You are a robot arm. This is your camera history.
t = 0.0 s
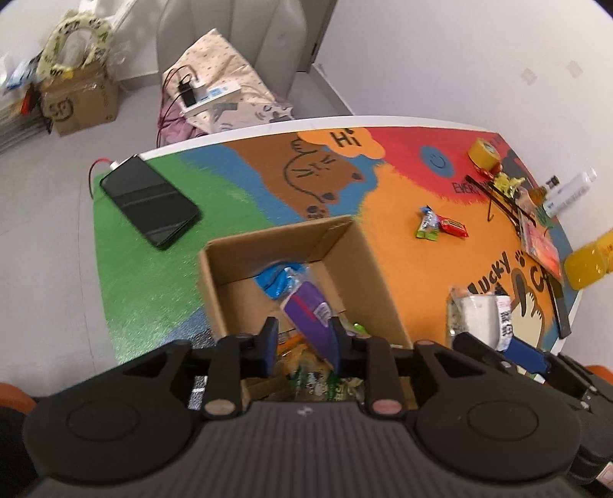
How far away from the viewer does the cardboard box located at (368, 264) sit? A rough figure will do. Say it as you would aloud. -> Eleven inches.
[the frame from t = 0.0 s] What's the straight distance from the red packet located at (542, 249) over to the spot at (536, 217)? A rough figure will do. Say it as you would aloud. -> Six inches.
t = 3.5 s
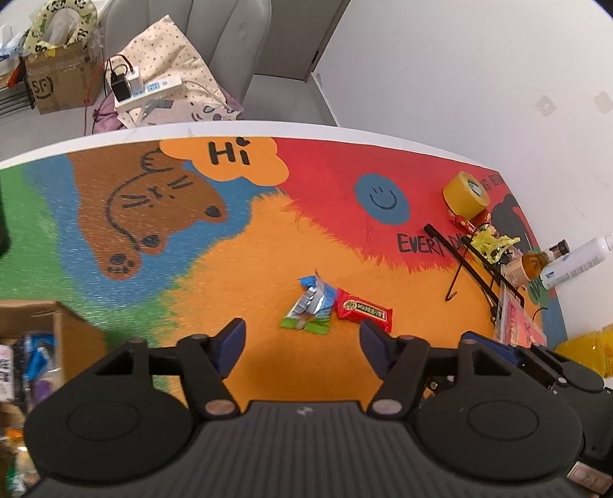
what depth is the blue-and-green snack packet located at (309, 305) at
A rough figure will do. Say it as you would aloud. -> Ten inches.
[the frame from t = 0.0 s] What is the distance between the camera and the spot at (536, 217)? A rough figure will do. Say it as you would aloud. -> Twenty-four inches.
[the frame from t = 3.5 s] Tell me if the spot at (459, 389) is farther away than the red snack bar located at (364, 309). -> Nope.
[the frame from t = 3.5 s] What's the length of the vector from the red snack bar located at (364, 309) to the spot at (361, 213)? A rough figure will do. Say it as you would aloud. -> Six inches.
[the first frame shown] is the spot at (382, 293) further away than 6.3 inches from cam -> Yep.
